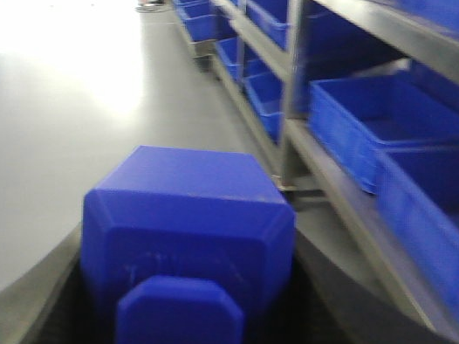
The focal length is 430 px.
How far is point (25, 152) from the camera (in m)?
2.12
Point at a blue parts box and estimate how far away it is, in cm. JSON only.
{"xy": [350, 137], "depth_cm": 116.1}
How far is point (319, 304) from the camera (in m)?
0.08
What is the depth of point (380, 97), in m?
1.45
